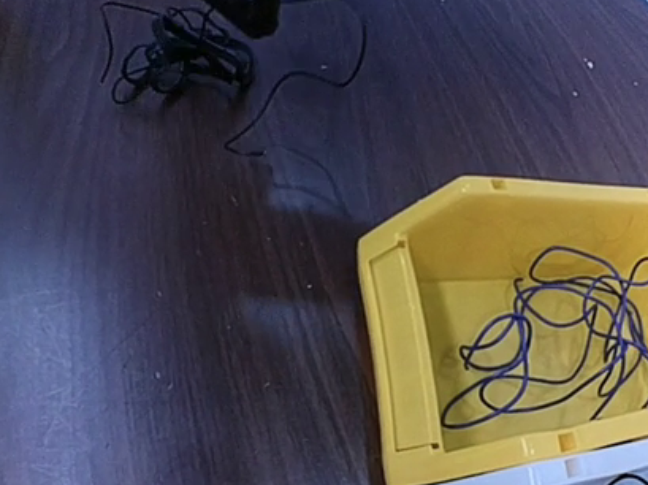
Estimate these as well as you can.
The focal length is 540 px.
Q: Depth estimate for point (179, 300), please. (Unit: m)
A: About 0.267 metres
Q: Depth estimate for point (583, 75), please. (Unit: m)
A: About 0.405 metres
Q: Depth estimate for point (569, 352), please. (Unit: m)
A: About 0.266 metres
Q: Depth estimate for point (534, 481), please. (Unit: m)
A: About 0.159 metres
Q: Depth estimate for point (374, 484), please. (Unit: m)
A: About 0.227 metres
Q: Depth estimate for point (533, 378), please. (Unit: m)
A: About 0.257 metres
